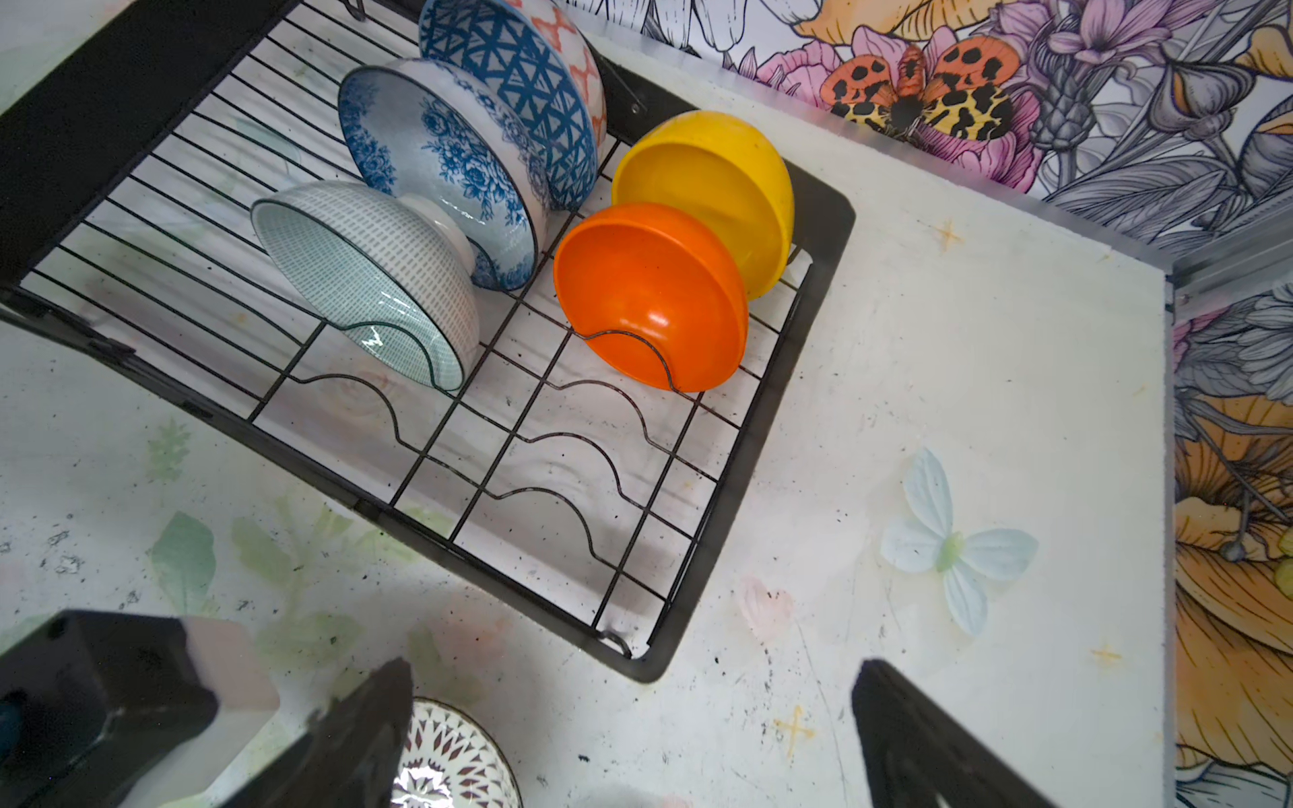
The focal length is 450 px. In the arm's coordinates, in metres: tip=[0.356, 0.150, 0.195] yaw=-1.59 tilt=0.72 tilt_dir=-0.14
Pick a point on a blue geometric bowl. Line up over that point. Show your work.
Blue geometric bowl: pixel (478, 35)
Spot straight below the gripper: (596, 597)
Offset right in the picture ≈ -0.065 m
Offset up in the picture ≈ 0.256 m
Picture right, in the arm's axes = (cos(yaw), sin(yaw)) = (cos(-1.59), sin(-1.59)) = (-0.019, -1.000)
Picture up, in the arm's axes = (-sin(yaw), cos(yaw)) = (1.000, -0.019)
Move = offset right × picture right + offset up × picture up = -0.065 × (-0.019, -1.000) + 0.256 × (1.000, -0.019) = (0.257, 0.060) m
Goal = tip + move = (0.356, 0.150) + (0.257, 0.060) = (0.613, 0.210) m
Distance to move = √(0.257² + 0.060²) = 0.264 m
Already lined up (within 0.02 m)? 0.264 ≥ 0.02, so no
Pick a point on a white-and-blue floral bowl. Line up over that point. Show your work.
White-and-blue floral bowl: pixel (438, 141)
Spot straight below the gripper: (596, 597)
Offset right in the picture ≈ -0.100 m
Offset up in the picture ≈ 0.248 m
Picture right, in the arm's axes = (cos(yaw), sin(yaw)) = (cos(-1.59), sin(-1.59)) = (-0.019, -1.000)
Picture up, in the arm's axes = (-sin(yaw), cos(yaw)) = (1.000, -0.019)
Move = offset right × picture right + offset up × picture up = -0.100 × (-0.019, -1.000) + 0.248 × (1.000, -0.019) = (0.250, 0.095) m
Goal = tip + move = (0.356, 0.150) + (0.250, 0.095) = (0.606, 0.245) m
Distance to move = √(0.250² + 0.095²) = 0.267 m
Already lined up (within 0.02 m)? 0.267 ≥ 0.02, so no
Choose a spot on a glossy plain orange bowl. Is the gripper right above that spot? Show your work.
Glossy plain orange bowl: pixel (644, 267)
Spot straight below the gripper: (596, 597)
Offset right in the picture ≈ 0.023 m
Offset up in the picture ≈ 0.171 m
Picture right, in the arm's axes = (cos(yaw), sin(yaw)) = (cos(-1.59), sin(-1.59)) = (-0.019, -1.000)
Picture up, in the arm's axes = (-sin(yaw), cos(yaw)) = (1.000, -0.019)
Move = offset right × picture right + offset up × picture up = 0.023 × (-0.019, -1.000) + 0.171 × (1.000, -0.019) = (0.171, -0.026) m
Goal = tip + move = (0.356, 0.150) + (0.171, -0.026) = (0.527, 0.124) m
Distance to move = √(0.171² + (-0.026)²) = 0.173 m
Lined up (within 0.02 m)? 0.173 ≥ 0.02, so no
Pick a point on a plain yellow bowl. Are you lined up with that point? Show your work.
Plain yellow bowl: pixel (707, 166)
Spot straight below the gripper: (596, 597)
Offset right in the picture ≈ 0.054 m
Offset up in the picture ≈ 0.213 m
Picture right, in the arm's axes = (cos(yaw), sin(yaw)) = (cos(-1.59), sin(-1.59)) = (-0.019, -1.000)
Picture up, in the arm's axes = (-sin(yaw), cos(yaw)) = (1.000, -0.019)
Move = offset right × picture right + offset up × picture up = 0.054 × (-0.019, -1.000) + 0.213 × (1.000, -0.019) = (0.212, -0.058) m
Goal = tip + move = (0.356, 0.150) + (0.212, -0.058) = (0.568, 0.092) m
Distance to move = √(0.212² + (-0.058)²) = 0.220 m
Lined up (within 0.02 m)? 0.220 ≥ 0.02, so no
